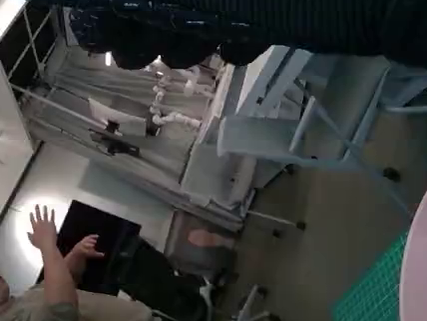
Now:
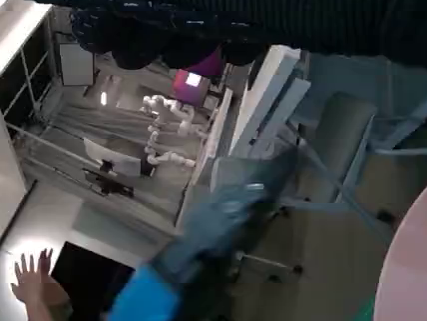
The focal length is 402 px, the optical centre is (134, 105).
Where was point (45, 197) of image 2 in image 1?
[52, 157]
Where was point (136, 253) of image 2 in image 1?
[142, 210]
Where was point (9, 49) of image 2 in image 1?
[11, 9]
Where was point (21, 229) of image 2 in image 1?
[29, 188]
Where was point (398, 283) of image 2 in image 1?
[424, 241]
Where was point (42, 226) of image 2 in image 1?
[50, 185]
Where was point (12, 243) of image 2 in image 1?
[21, 202]
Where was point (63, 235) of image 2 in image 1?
[70, 194]
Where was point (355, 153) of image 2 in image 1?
[365, 111]
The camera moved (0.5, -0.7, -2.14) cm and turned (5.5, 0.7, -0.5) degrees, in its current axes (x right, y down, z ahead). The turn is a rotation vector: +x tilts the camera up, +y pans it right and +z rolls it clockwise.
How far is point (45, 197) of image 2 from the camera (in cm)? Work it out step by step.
Match in image 1: (52, 157)
Lens distortion: small
Without the rotation = (52, 157) rotated by (-5.5, -0.7, 0.5) degrees = (45, 196)
Disparity in y = 196 - 197 = -1 px, too small to triangulate
Depth ≈ 479.3 cm
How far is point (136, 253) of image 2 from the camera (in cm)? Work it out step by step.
Match in image 1: (142, 210)
Lens distortion: small
Without the rotation = (142, 210) rotated by (-5.5, -0.7, 0.5) degrees = (136, 252)
Disparity in y = 252 - 253 = -1 px, too small to triangulate
Depth ≈ 452.6 cm
